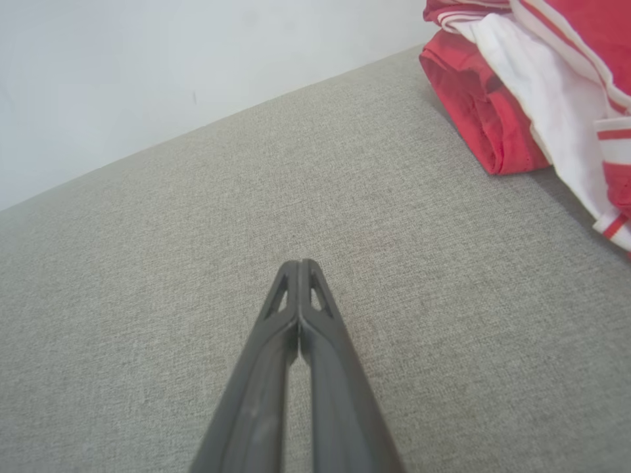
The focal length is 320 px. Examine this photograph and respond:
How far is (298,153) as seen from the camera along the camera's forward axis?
0.25 metres

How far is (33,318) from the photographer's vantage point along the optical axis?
7.93 inches

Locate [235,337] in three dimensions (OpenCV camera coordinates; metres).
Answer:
(-0.039, 0.049, 0.153)

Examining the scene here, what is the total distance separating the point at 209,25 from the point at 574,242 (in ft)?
1.81

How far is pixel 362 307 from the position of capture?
14.6 cm

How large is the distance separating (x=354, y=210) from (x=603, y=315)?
12.0cm

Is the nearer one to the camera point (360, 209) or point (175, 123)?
point (360, 209)

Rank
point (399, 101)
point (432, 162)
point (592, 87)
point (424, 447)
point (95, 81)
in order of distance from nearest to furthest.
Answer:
point (424, 447) → point (592, 87) → point (432, 162) → point (399, 101) → point (95, 81)

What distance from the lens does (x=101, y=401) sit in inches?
5.82

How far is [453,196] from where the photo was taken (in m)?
0.18

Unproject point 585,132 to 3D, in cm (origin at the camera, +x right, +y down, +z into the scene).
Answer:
(12.0, -4.6, 14.4)

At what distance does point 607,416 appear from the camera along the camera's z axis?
97 mm

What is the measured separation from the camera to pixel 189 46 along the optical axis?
1.675 feet

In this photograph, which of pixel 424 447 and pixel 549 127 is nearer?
pixel 424 447

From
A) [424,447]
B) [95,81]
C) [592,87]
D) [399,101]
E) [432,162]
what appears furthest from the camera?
[95,81]

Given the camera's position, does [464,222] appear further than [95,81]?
No

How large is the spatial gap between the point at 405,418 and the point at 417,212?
0.10 m

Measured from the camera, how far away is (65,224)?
0.29 metres

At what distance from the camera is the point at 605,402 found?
0.10 m

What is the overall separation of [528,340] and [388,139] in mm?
156

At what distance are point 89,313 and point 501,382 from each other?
21.9 cm

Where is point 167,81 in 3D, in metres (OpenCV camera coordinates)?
(-0.238, -0.251, 0.533)

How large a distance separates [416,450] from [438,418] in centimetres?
1.4
